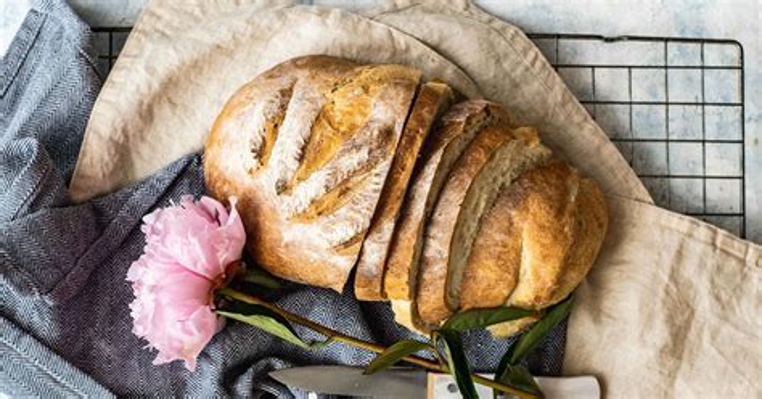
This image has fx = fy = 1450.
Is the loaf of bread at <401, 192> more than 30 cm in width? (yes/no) no
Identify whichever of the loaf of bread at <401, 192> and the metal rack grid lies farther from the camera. the metal rack grid
